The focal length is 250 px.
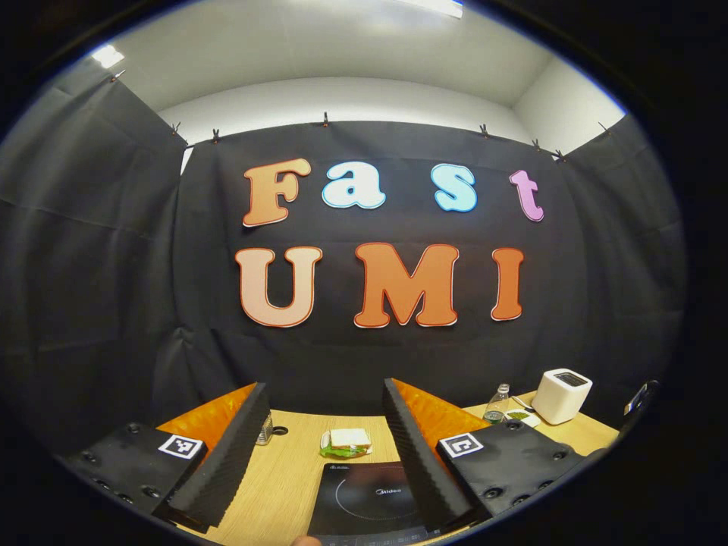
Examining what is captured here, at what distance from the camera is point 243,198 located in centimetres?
83.2

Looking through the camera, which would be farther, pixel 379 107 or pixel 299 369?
pixel 379 107

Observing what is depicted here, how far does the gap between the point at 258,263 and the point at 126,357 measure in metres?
0.597

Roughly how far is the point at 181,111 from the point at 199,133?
21.59 inches

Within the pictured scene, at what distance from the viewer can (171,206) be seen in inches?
27.22

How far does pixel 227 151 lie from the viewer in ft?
2.796

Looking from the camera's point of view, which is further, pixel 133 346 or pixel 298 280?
pixel 298 280

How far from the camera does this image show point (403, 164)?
87.0cm

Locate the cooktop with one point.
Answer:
(365, 500)

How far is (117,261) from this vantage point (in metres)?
0.419

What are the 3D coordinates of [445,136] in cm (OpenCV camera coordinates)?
(40.7, -69.7, 90.0)

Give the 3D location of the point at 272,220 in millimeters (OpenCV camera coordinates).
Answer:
(-332, -224, 829)

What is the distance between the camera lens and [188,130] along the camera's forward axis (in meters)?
0.897

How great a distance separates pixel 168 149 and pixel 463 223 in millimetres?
1231

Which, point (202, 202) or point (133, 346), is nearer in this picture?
point (133, 346)

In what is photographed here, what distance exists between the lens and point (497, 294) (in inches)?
32.89

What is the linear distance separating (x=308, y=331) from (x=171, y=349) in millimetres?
518

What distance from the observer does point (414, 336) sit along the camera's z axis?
809mm
